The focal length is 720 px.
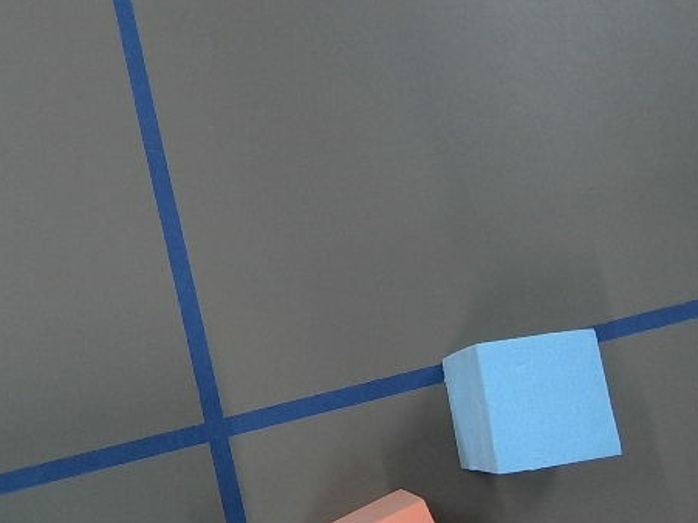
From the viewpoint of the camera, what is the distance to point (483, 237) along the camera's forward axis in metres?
0.408

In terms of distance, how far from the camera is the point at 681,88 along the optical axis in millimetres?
443

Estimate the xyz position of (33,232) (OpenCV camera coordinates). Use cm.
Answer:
(-16.7, -1.5, 37.8)

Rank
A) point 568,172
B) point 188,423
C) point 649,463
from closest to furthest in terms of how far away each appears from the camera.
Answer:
point 188,423
point 649,463
point 568,172

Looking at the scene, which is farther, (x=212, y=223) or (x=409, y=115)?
(x=409, y=115)

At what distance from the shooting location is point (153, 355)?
0.372m

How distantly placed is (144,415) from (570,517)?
0.230 meters

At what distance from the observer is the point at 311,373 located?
0.380 metres

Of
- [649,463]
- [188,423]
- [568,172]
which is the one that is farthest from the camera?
[568,172]

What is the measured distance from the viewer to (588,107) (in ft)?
1.421

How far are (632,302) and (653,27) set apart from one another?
0.570ft

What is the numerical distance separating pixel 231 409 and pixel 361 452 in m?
0.072

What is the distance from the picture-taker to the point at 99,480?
35.5cm

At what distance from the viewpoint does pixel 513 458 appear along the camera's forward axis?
32.3cm

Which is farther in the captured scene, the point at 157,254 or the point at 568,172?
the point at 568,172

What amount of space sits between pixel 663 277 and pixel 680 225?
0.111 ft

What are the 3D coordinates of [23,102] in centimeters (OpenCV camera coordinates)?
(-17.8, -8.7, 39.3)

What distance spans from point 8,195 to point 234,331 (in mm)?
141

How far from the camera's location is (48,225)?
380 millimetres

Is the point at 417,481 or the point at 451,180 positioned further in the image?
the point at 451,180

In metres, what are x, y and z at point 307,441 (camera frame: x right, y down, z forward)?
(-0.022, 0.094, 0.372)

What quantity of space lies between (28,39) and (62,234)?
4.50 inches

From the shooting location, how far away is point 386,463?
37.4 cm
